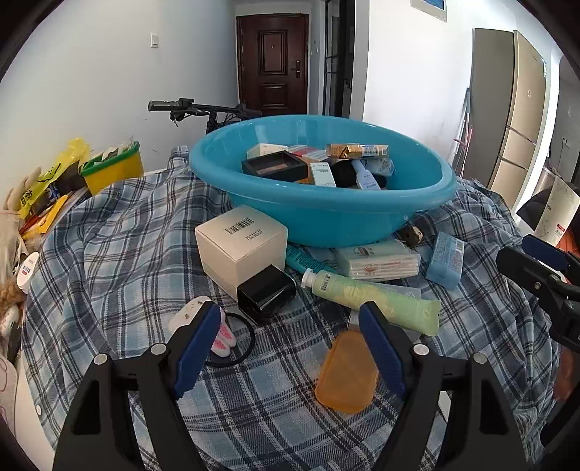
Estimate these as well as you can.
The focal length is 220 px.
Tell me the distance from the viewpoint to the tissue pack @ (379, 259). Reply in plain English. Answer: The depth is 19 cm.
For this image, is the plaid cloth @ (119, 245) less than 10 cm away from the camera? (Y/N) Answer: N
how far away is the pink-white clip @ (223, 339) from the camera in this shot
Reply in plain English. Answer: 15 cm.
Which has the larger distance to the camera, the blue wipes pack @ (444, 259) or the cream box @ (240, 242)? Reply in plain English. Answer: The blue wipes pack is farther.
